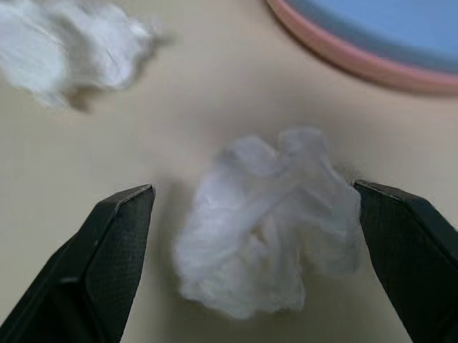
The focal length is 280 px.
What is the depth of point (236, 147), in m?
0.094
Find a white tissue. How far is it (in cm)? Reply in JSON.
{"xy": [273, 207], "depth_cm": 8.2}
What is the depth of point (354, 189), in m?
0.087
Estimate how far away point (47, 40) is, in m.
0.116
